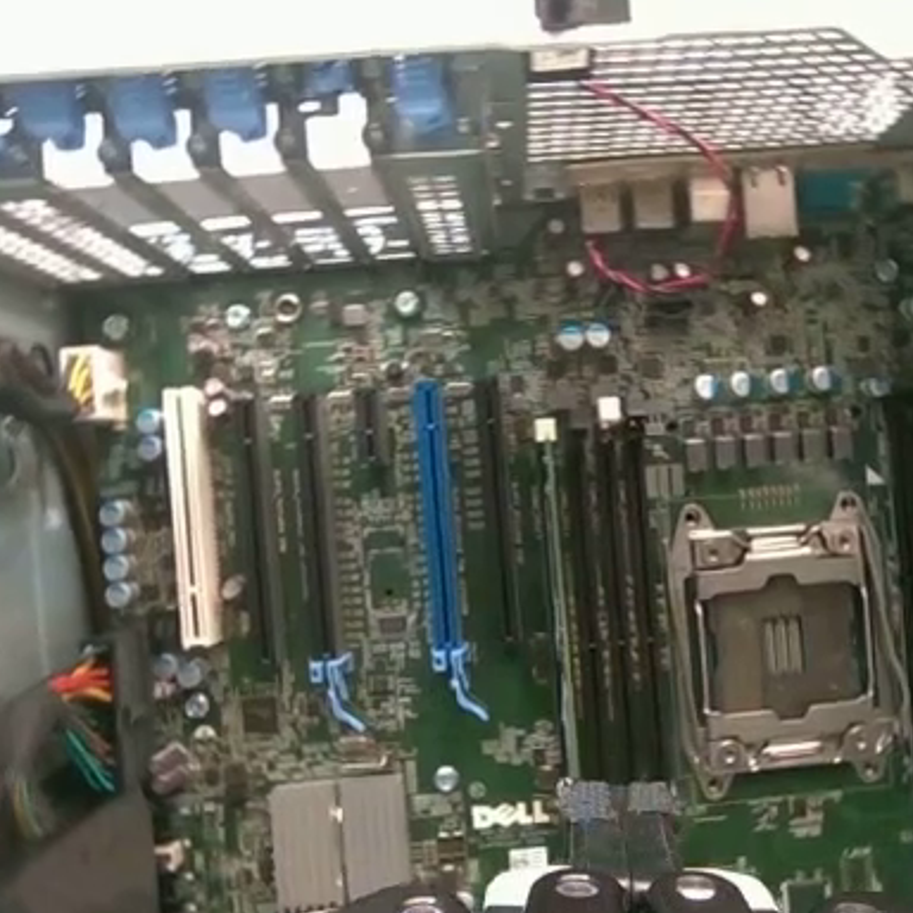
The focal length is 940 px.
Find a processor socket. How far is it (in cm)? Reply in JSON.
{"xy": [790, 669], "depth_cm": 33.3}
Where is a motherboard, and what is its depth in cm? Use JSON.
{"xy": [471, 538], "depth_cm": 33.1}
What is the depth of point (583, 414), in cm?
31.3
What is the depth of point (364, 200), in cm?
25.6
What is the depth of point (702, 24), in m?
0.18
